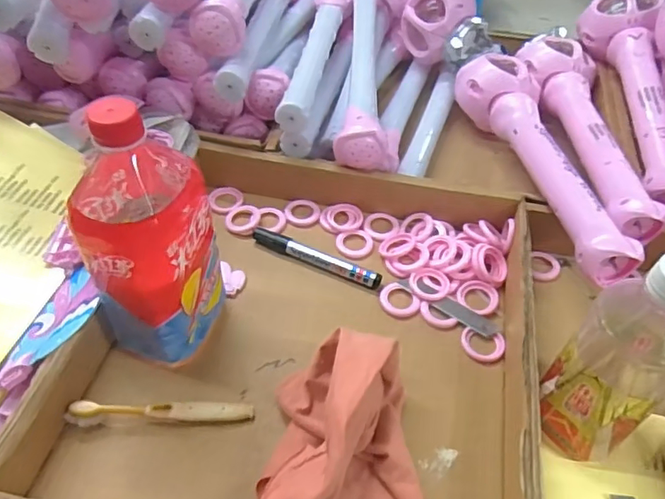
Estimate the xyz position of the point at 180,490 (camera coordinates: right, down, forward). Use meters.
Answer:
(-0.109, 0.173, 0.387)

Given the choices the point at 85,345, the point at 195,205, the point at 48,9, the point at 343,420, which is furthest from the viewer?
the point at 48,9

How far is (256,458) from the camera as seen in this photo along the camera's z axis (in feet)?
1.324

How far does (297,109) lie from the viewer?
526 mm

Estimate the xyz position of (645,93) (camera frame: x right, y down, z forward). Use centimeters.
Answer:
(33.9, -16.9, 58.7)

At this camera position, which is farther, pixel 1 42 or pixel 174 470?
pixel 1 42

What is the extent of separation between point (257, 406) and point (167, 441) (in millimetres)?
71

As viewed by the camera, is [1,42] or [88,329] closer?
[88,329]

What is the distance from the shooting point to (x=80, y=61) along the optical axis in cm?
55.6

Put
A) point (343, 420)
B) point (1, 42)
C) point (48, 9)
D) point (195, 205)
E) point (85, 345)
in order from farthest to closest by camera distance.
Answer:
1. point (1, 42)
2. point (48, 9)
3. point (85, 345)
4. point (195, 205)
5. point (343, 420)

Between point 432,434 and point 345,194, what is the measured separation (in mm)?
259

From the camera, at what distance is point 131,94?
589 millimetres

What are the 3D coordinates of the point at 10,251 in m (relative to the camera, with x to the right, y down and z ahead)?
(-0.282, 0.002, 0.473)

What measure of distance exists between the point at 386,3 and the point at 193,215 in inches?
18.85

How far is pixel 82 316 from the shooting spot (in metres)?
0.422

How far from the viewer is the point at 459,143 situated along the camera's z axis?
0.666m

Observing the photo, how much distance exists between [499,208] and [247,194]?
10.42 inches

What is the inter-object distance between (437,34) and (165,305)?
18.68 inches

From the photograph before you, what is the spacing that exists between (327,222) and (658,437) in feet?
1.123

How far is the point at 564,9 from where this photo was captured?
0.922 metres

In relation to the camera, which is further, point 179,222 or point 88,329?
point 88,329

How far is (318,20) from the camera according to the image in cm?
66.9

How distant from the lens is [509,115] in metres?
0.602
